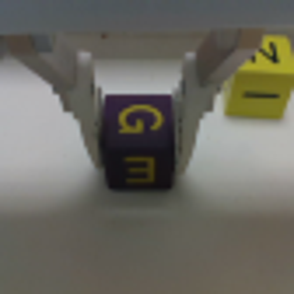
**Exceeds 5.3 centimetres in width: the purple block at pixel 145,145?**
no

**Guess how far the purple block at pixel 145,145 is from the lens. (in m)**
~0.171 metres

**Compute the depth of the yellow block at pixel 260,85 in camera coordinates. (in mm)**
~207 millimetres

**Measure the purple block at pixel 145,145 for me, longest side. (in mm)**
~47 millimetres

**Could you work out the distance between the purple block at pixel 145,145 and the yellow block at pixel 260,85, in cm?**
~8.1 centimetres

